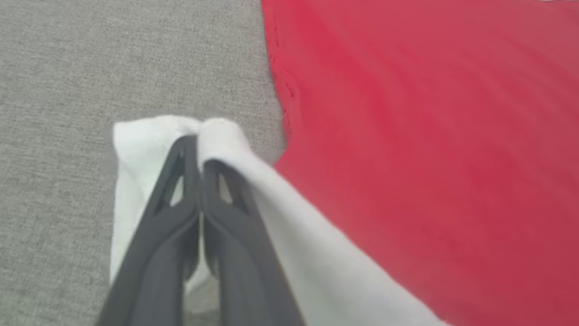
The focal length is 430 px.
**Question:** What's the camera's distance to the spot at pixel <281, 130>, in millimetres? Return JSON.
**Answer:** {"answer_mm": 228}

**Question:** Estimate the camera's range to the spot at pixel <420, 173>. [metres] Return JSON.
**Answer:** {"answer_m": 0.230}

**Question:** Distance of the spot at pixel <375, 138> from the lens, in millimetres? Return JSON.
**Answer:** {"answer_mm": 236}

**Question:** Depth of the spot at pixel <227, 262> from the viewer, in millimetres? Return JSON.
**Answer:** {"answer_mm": 72}

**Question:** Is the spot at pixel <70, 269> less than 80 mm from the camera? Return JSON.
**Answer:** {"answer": false}

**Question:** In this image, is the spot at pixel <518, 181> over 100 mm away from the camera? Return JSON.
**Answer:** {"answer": true}

